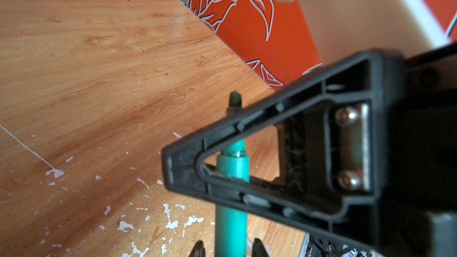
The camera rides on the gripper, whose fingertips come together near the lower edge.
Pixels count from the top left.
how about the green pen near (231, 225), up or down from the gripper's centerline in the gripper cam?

Up.

